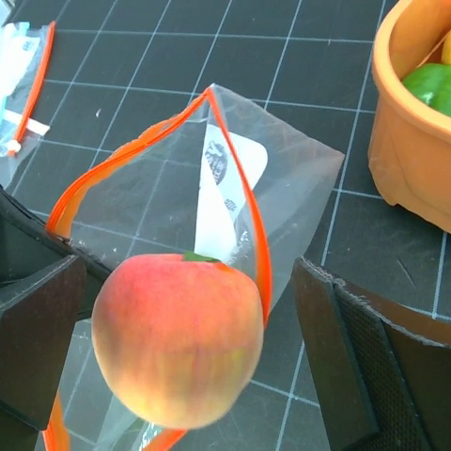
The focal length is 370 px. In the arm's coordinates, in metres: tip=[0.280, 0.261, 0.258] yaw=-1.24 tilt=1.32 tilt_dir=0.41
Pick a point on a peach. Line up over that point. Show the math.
Peach: at (178, 343)
Spot straight below the gripper: (186, 269)
Offset right in the picture: about -0.001 m
Offset up in the picture: about -0.029 m
Picture right, in the arm's axes = (cos(yaw), sin(yaw)) = (cos(-1.24), sin(-1.24)) = (0.325, -0.946)
Picture up, in the arm's axes = (-sin(yaw), cos(yaw)) = (0.946, 0.325)
Move = offset right * picture right + offset up * picture up = -0.001 * (0.325, -0.946) + (-0.029) * (0.946, 0.325) = (-0.028, -0.008) m
Target = tip + move = (0.280, 0.261) + (-0.028, -0.008) = (0.252, 0.253) m
Length of the move = sqrt((-0.028)^2 + (-0.008)^2) = 0.029 m
Lined up before the move (within 0.02 m)? 0.029 >= 0.02, so no
